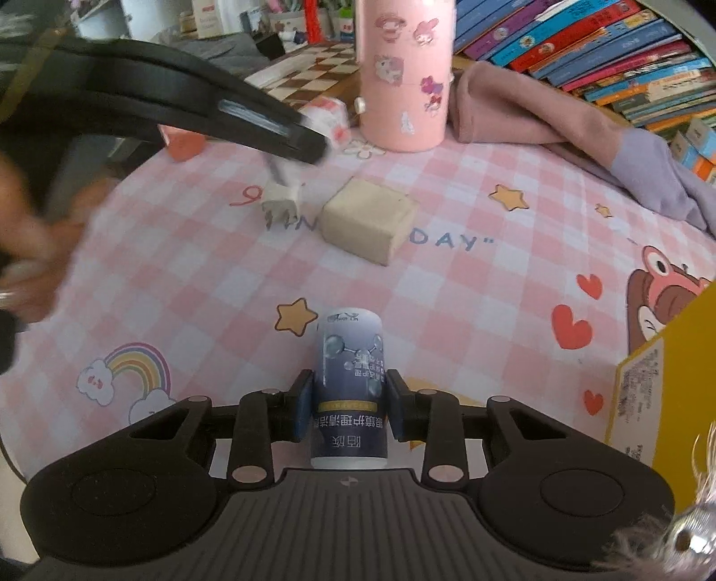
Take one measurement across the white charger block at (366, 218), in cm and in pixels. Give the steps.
Actual size ≈ 4.9 cm
Edges: (352, 253), (381, 185)
Size in pixels = sqrt((381 - 352)^2 + (253 - 185)^2) = 74 px
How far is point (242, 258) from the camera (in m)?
0.222
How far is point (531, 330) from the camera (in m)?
0.180
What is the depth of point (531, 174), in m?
0.266
